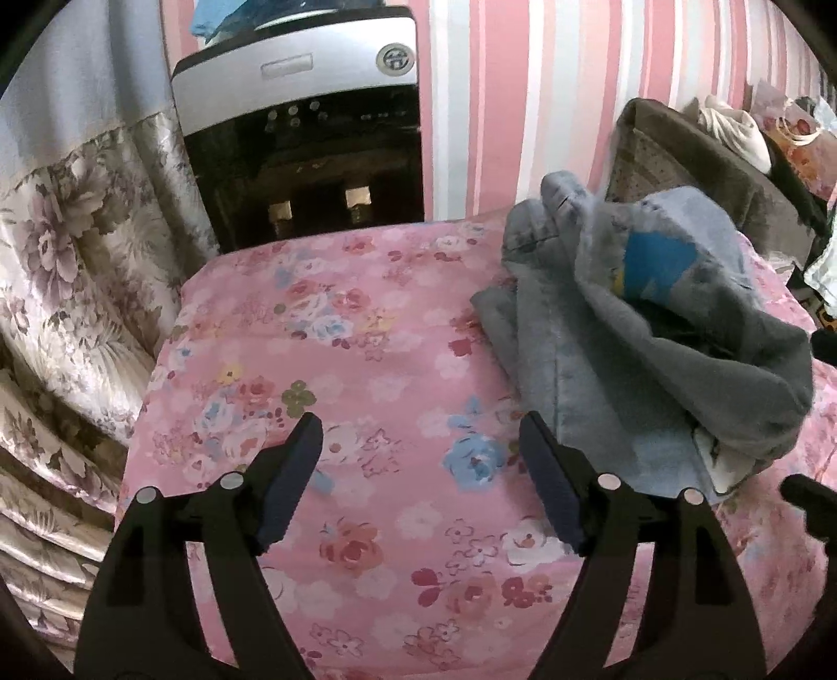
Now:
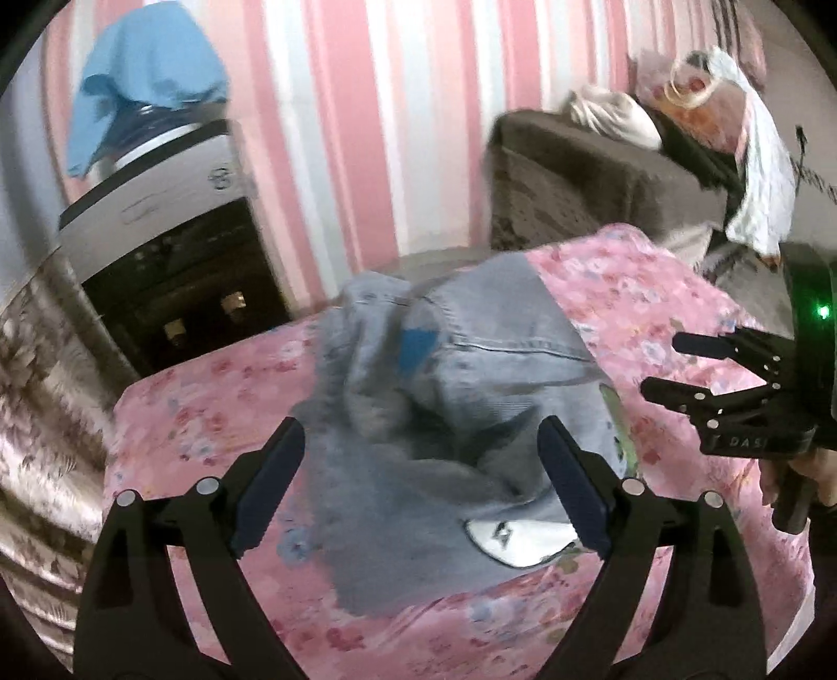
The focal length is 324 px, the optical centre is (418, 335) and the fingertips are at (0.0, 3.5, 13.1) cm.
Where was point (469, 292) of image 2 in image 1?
[677, 211]
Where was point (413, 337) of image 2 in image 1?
[650, 241]
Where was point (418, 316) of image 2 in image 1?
[648, 219]
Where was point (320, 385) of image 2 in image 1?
[513, 277]
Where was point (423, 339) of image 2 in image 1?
[672, 245]
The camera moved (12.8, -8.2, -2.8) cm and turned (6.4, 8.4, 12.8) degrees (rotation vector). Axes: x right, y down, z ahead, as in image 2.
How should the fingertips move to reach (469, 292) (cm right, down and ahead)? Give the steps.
Same point in image 1: (677, 211)
Lens distortion: too large to triangulate
Depth by eye: about 24.4 cm
Right of the camera = (x - centre x) * depth / focal length = (469 - 418) * 24.4 / 324 = 3.8 cm
Down from the camera = (y - centre y) * depth / focal length = (292 - 335) * 24.4 / 324 = -3.2 cm
From the fingertips = (right, down, depth) - fingertips = (3.8, -3.2, 24.4) - (0.0, 3.5, 13.1) = (3.8, -6.7, 11.3) cm
Between the fingers? no
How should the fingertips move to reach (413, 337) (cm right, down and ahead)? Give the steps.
Same point in image 1: (650, 241)
Lens distortion: too large to triangulate
Depth by eye: about 22.3 cm
Right of the camera = (x - centre x) * depth / focal length = (413 - 418) * 22.3 / 324 = -0.3 cm
Down from the camera = (y - centre y) * depth / focal length = (337 - 335) * 22.3 / 324 = 0.1 cm
From the fingertips = (right, down, depth) - fingertips = (-0.3, 0.1, 22.3) - (0.0, 3.5, 13.1) = (-0.3, -3.4, 9.2) cm
Between the fingers? no
